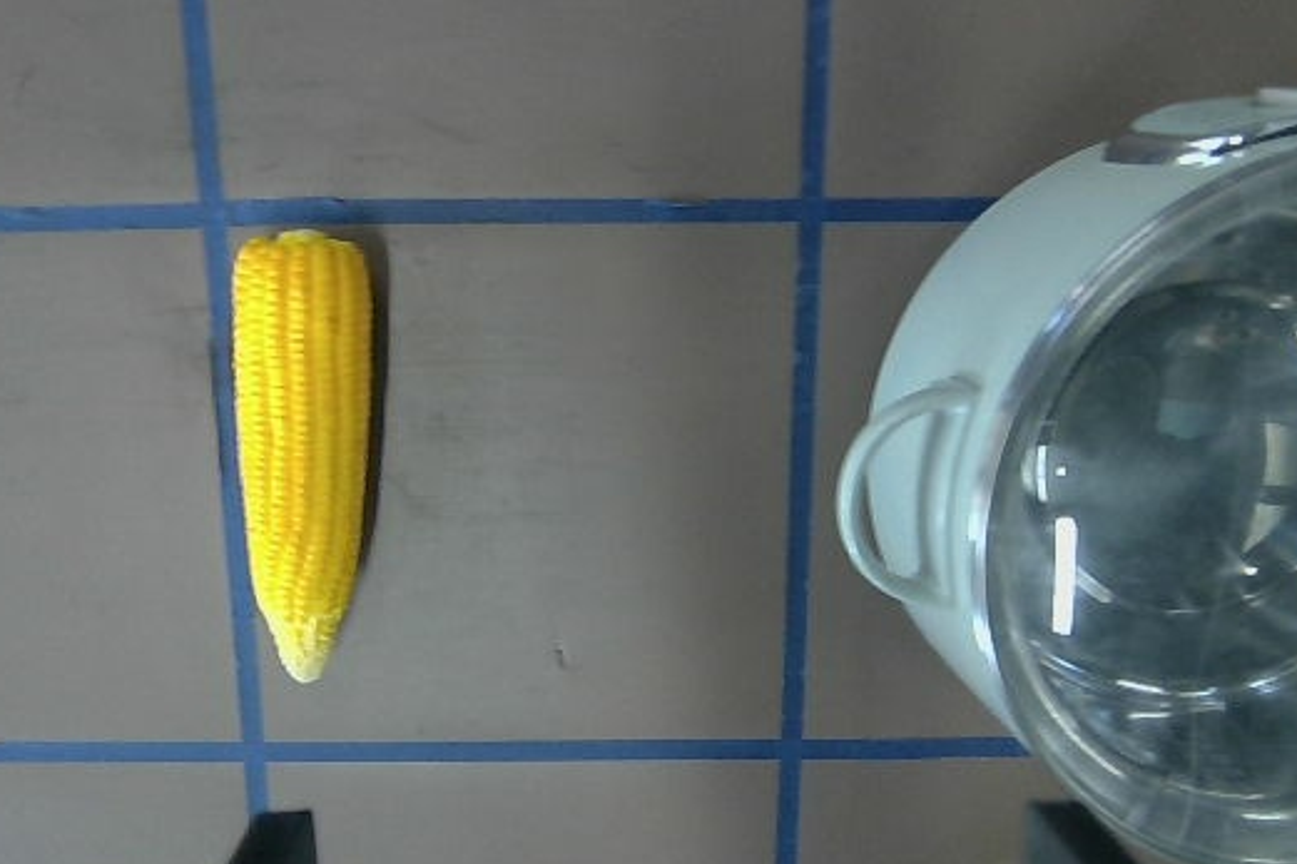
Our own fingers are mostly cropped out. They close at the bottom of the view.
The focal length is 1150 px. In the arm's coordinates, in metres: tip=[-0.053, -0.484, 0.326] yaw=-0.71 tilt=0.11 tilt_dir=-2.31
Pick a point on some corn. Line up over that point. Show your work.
Corn: pixel (299, 352)
Going straight down, the gripper lands at: (601, 392)
Gap right in the image ≈ -0.114 m
Gap up in the image ≈ 0.025 m
Image right, in the arm's axes = (cos(yaw), sin(yaw)) = (cos(-0.71), sin(-0.71)) = (0.758, -0.652)
Image up, in the arm's axes = (-sin(yaw), cos(yaw)) = (0.652, 0.758)
Move = gap right · image right + gap up · image up = -0.114 · (0.758, -0.652) + 0.025 · (0.652, 0.758) = (-0.070, 0.093) m
Target = tip + move = (-0.053, -0.484) + (-0.070, 0.093) = (-0.123, -0.391) m
Length of the move = √((-0.070)² + 0.093²) = 0.116 m
Lined up before moving (within 0.02 m)? 0.116 ≥ 0.02, so no
